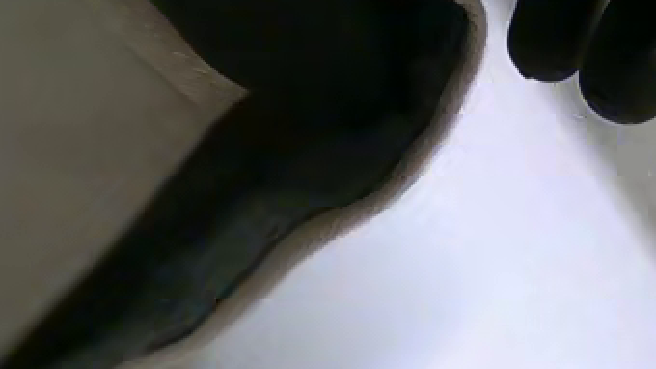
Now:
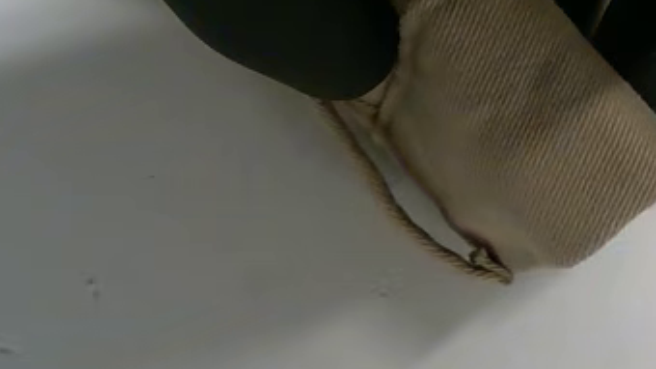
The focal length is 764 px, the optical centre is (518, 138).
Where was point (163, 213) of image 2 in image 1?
out of view
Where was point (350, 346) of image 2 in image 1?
out of view
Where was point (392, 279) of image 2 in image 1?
out of view
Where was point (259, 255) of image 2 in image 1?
out of view
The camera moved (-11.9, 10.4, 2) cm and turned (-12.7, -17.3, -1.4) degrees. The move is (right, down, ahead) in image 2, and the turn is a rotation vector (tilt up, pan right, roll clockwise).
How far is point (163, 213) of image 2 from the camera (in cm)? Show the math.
Same point in image 1: out of view, so can't triangulate
Depth ≈ 13.6 cm
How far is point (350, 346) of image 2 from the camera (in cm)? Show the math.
Same point in image 1: out of view, so can't triangulate
Depth ≈ 14.6 cm
